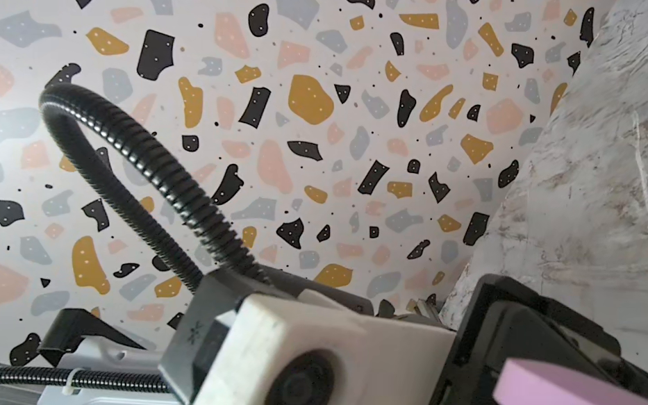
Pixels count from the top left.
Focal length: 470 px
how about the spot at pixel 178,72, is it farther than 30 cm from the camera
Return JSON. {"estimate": true}
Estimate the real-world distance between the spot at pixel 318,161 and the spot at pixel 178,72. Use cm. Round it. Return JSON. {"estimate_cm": 20}
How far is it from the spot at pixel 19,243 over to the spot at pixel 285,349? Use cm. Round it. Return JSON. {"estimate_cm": 68}
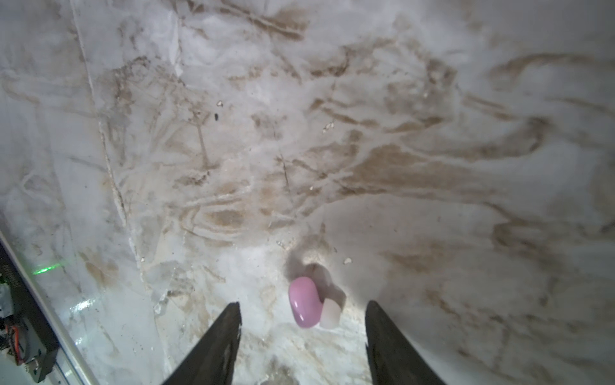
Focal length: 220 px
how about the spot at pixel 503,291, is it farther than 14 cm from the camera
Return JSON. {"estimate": false}
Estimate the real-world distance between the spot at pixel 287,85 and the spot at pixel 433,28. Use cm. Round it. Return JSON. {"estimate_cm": 6}
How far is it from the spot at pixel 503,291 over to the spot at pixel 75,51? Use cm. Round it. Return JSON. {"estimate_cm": 30}
